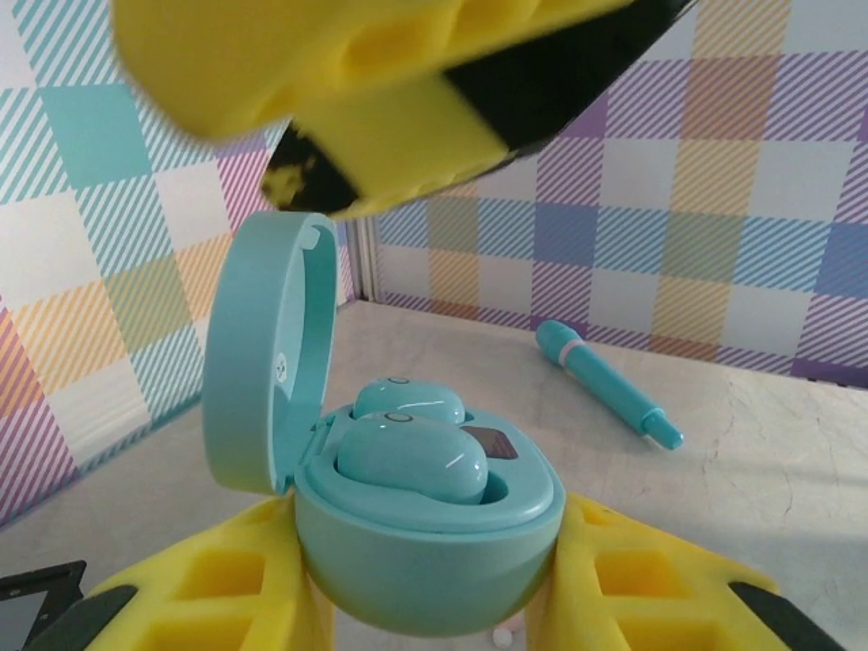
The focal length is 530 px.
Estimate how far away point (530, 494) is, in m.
0.068
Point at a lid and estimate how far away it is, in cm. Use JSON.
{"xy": [265, 368], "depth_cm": 6.0}
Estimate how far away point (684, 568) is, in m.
0.062
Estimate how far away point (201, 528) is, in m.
0.444
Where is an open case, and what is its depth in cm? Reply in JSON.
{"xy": [434, 556], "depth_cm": 5.9}
